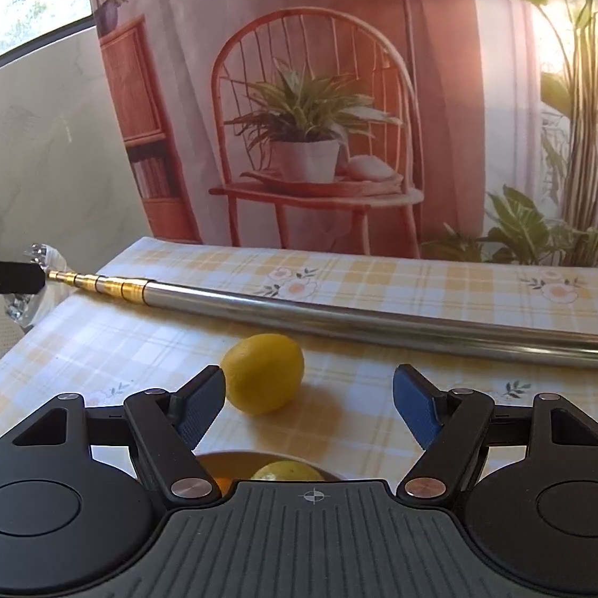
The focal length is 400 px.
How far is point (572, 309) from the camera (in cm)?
30.9
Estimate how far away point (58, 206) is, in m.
1.09
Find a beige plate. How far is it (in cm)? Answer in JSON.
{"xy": [222, 464], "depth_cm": 21.5}
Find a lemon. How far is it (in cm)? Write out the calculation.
Location: (264, 368)
Opposite edges: (256, 335), (271, 410)
Span in the image = sqrt((271 - 256)^2 + (410 - 335)^2) = 76 px
Physical span ≈ 5.3 cm
Distance = focal length * physical span / span in the image = 400 * 5.3 / 76 = 27.9 cm
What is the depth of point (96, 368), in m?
0.34
